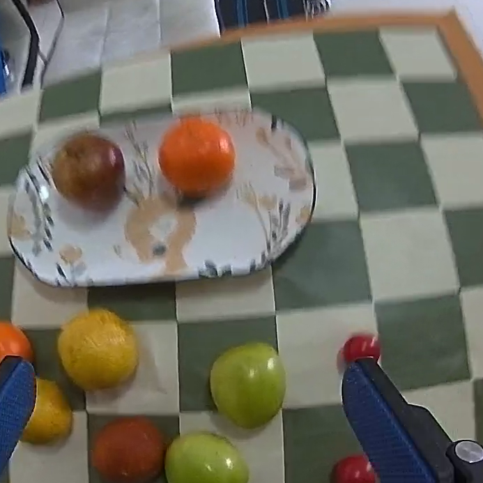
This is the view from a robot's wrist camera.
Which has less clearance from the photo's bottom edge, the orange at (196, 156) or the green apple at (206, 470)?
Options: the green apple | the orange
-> the green apple
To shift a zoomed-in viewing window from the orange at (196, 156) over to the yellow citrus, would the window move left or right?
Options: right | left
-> left
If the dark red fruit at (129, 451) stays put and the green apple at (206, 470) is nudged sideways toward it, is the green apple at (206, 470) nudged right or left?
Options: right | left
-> left
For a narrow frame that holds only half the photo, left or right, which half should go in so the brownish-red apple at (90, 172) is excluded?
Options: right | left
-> right
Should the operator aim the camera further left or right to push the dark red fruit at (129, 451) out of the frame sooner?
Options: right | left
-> right
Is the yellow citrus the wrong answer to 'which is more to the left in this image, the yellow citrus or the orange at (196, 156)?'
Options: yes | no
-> no
